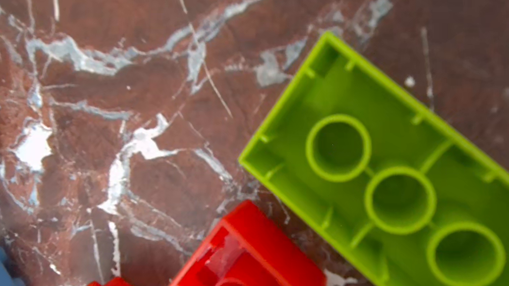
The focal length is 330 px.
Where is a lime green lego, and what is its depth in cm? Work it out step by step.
Pixel: (477, 258)
Endpoints: (366, 275), (472, 144)
Size in pixels = √((472 − 366)² + (275 − 144)²) = 169 px
Actual size ≈ 3.2 cm
Distance = focal length × actual size / size in pixels = 330 × 3.2 / 169 = 6.2 cm
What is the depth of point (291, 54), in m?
0.09
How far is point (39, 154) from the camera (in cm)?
12.9
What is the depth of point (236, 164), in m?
0.10
